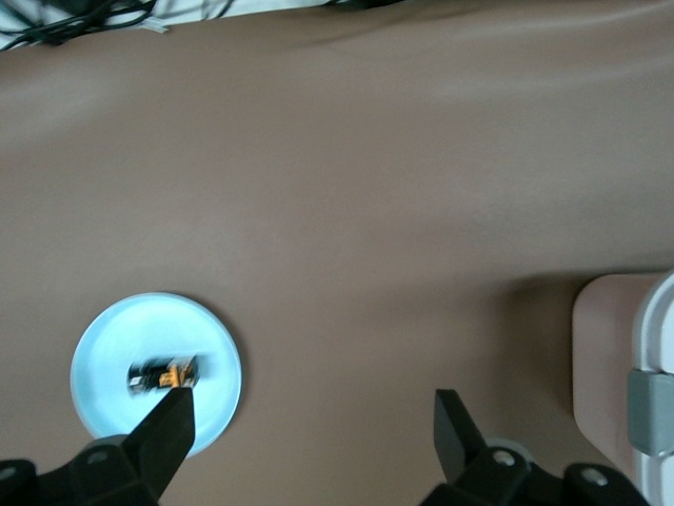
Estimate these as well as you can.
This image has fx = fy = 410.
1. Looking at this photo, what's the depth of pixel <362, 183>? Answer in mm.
Maybe 456 mm.
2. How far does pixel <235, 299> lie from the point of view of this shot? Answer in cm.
Approximately 45.8 cm.
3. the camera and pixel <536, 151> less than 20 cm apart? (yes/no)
No.
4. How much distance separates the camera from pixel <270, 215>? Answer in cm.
I'd estimate 45.5 cm.
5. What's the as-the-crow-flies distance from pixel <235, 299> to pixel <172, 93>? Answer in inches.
Roughly 9.4 in in a straight line.
